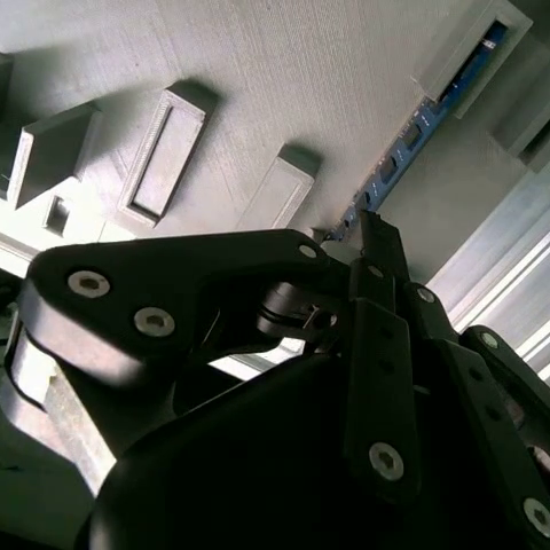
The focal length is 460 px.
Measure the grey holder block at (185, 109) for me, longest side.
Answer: 6.1 cm
